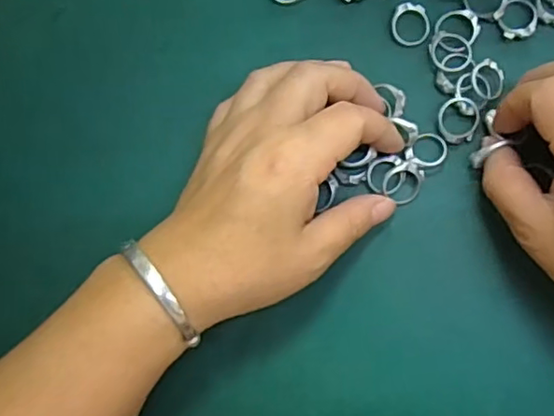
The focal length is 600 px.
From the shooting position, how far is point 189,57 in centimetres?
31.0

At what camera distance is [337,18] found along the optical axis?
30.3cm

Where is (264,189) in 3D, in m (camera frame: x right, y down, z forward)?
(-0.005, -0.008, 0.242)

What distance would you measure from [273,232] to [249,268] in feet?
0.057

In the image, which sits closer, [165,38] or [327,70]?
[327,70]

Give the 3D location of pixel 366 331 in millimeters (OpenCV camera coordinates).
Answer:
(44, 60, 293)

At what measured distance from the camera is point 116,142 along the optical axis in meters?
0.310

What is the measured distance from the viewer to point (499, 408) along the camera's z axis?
28.7 cm

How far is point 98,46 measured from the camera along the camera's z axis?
31.5 cm

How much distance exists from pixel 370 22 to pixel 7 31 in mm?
190

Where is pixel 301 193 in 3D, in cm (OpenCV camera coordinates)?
(1.0, -0.6, 24.6)

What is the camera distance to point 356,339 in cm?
29.2

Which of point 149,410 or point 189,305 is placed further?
point 149,410

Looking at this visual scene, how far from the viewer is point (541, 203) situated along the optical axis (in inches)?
9.82

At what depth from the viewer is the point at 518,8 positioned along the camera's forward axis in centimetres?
29.8

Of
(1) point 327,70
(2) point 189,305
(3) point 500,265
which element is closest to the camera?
(2) point 189,305

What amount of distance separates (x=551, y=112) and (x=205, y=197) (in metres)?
0.147

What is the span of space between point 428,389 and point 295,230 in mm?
109

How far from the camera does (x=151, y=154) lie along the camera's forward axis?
0.307m

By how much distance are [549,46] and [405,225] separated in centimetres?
12.1

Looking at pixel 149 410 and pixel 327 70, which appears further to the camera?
pixel 149 410

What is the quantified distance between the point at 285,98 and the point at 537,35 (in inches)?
5.60

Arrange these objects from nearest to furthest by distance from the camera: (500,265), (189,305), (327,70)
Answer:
(189,305) → (327,70) → (500,265)
